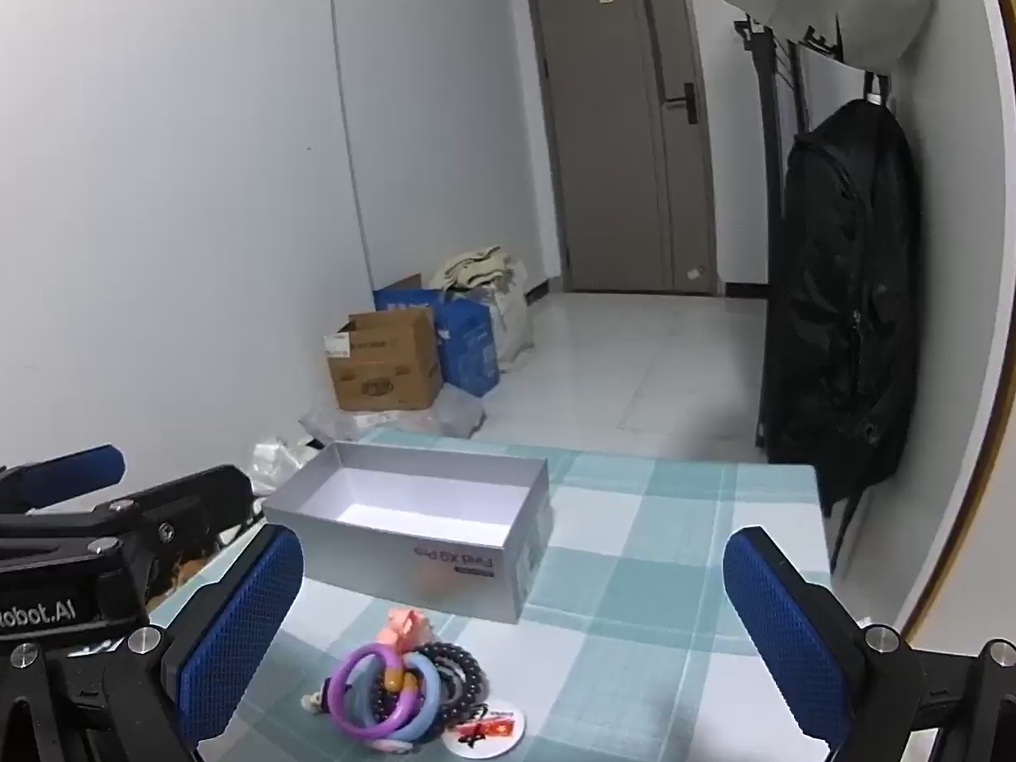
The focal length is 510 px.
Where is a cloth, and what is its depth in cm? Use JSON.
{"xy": [664, 754], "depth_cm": 18.2}
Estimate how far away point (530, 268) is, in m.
2.547
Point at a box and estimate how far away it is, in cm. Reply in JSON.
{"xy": [381, 355], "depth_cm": 123.3}
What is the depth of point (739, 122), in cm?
199.4
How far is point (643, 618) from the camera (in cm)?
26.8
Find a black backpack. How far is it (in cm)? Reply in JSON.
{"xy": [845, 277], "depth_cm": 39.3}
